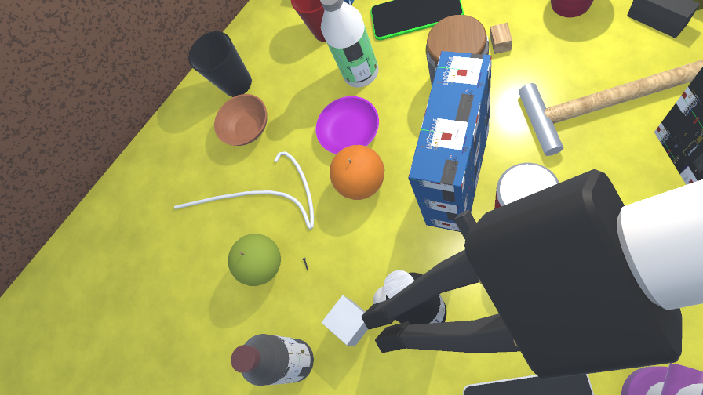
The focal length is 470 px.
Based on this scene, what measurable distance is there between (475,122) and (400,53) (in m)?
0.33

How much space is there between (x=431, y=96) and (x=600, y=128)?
0.30 m

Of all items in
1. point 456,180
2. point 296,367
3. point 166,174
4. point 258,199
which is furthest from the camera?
point 166,174

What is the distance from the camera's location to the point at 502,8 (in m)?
0.79

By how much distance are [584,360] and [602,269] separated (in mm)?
45

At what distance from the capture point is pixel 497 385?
23.59 inches

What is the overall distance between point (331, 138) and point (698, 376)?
22.14 inches

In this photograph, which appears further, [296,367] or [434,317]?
[296,367]

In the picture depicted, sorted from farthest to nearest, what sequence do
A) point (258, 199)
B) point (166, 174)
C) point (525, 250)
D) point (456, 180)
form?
point (166, 174) > point (258, 199) > point (456, 180) > point (525, 250)

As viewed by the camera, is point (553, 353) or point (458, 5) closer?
point (553, 353)

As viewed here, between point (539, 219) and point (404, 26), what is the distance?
693 millimetres

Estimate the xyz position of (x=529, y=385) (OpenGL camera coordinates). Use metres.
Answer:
(0.222, -0.235, -0.590)

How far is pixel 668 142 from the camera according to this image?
63.5 cm

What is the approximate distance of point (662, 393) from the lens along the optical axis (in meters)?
0.47

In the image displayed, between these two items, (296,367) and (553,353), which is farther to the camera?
(296,367)

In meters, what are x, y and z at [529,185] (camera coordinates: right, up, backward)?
(0.216, 0.015, -0.570)

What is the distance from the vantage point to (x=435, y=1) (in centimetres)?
81.8

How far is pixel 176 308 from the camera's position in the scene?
0.76m

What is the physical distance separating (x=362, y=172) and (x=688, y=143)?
1.364 feet

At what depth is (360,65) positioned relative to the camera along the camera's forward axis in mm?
754

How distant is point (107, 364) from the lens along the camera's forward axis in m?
0.76

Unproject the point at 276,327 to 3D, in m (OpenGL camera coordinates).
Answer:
(-0.112, -0.194, -0.705)

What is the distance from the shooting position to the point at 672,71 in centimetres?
65.9
